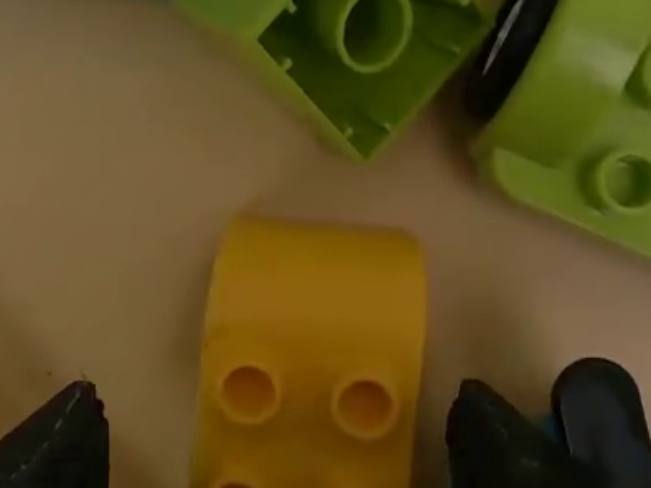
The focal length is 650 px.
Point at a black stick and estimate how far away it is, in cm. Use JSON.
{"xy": [605, 429], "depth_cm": 8.5}
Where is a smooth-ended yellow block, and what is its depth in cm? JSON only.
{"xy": [313, 319], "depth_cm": 9.3}
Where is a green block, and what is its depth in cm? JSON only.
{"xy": [346, 7], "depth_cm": 9.1}
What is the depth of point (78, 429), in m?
0.082
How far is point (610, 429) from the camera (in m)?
0.085
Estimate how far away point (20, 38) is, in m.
0.120
